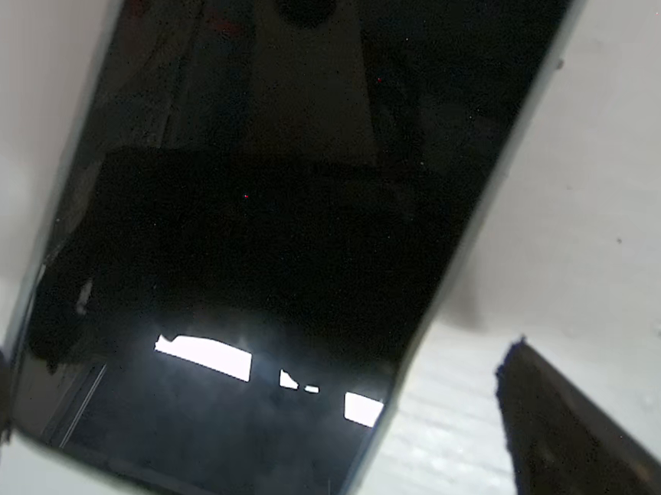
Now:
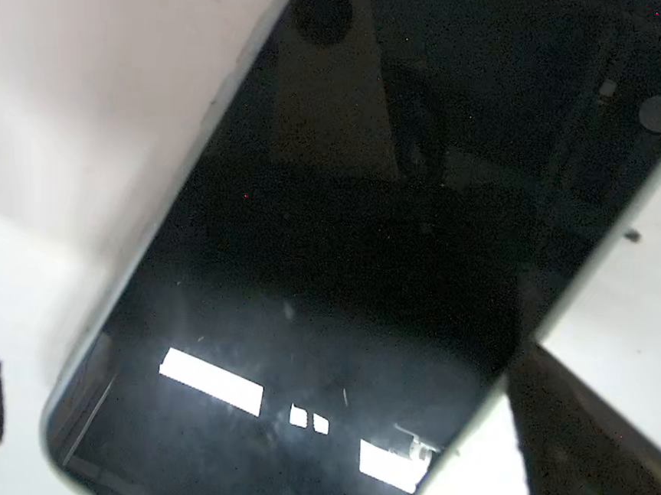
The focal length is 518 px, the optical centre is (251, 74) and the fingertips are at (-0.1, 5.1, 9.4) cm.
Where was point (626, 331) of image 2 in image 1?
[559, 167]
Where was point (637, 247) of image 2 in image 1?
[566, 76]
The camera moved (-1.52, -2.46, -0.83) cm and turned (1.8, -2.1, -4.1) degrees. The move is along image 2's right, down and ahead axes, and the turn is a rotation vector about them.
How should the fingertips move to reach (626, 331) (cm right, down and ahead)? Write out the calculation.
Same point in image 1: (559, 167)
Lens distortion: small, but non-square pixels can throw off triangulation
Estimated depth ≈ 10.5 cm
Right of the camera ≈ 7.6 cm
Down from the camera ≈ 4.9 cm
From the fingertips = (right, down, depth) - fingertips = (7.6, 4.9, 10.5) - (-0.1, 5.1, 9.4) = (7.7, -0.2, 1.1) cm
Between the fingers? no
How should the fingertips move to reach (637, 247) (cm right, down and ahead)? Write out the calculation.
Same point in image 1: (566, 76)
Lens distortion: small, but non-square pixels can throw off triangulation
Estimated depth ≈ 10.4 cm
Right of the camera ≈ 7.8 cm
Down from the camera ≈ 3.3 cm
From the fingertips = (right, down, depth) - fingertips = (7.8, 3.3, 10.4) - (-0.1, 5.1, 9.4) = (7.9, -1.8, 1.0) cm
Between the fingers? no
